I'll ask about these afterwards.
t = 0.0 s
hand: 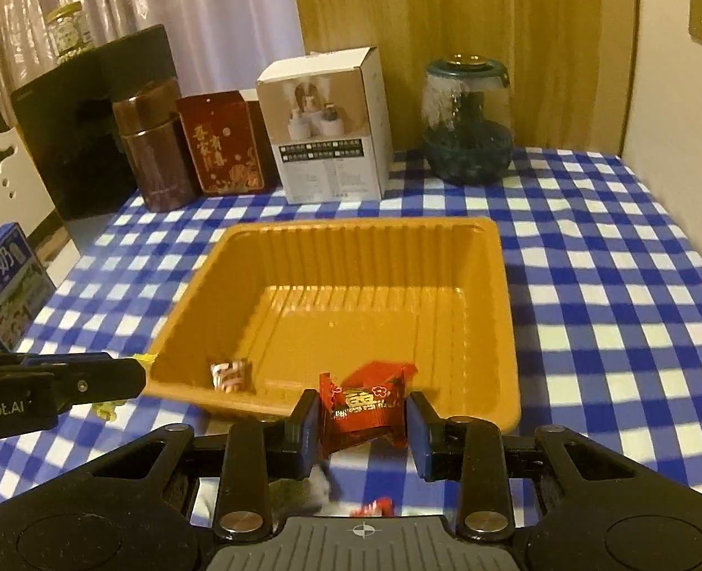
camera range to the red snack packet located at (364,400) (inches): 5.3
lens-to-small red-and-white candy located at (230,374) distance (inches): 13.2
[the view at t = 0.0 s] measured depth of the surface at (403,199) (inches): 21.0
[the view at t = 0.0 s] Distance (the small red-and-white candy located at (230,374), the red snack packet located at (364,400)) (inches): 9.0
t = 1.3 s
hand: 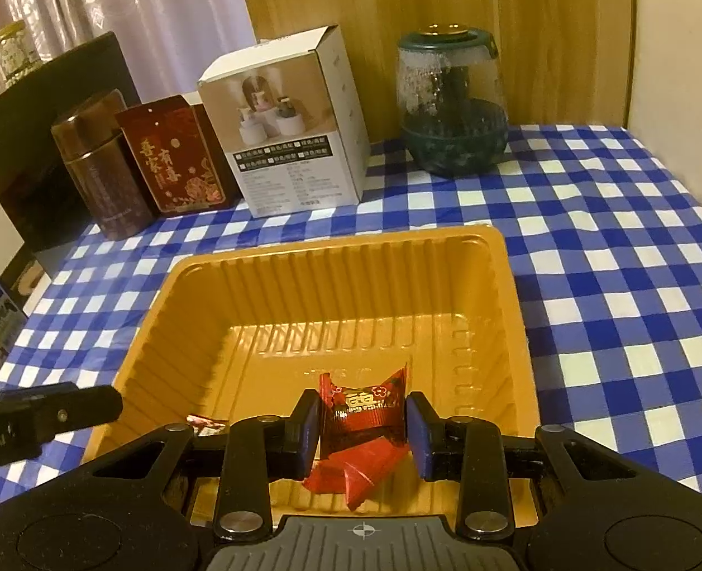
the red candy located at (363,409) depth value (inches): 5.3
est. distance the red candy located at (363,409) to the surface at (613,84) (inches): 23.2
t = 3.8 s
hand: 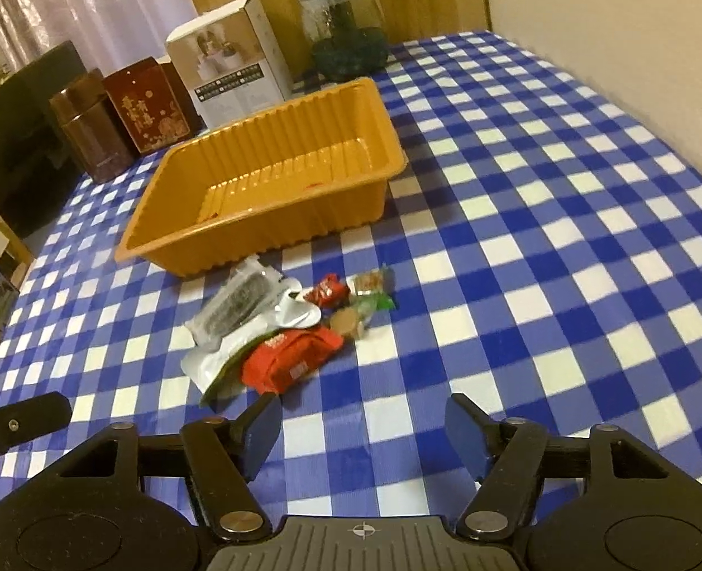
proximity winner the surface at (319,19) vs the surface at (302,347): surface at (302,347)
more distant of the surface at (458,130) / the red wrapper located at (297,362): surface at (458,130)
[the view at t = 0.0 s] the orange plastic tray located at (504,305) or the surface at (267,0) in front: orange plastic tray located at (504,305)
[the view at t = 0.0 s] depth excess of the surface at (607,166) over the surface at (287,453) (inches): 18.0
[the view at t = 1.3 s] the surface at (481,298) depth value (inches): 11.1
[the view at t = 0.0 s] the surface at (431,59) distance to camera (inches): 21.0
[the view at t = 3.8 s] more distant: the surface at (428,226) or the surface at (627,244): surface at (428,226)
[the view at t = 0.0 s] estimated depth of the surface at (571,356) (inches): 12.5
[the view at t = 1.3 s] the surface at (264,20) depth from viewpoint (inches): 17.2
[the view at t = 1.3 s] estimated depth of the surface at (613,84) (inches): 18.0
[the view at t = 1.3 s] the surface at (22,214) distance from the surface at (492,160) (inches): 38.1
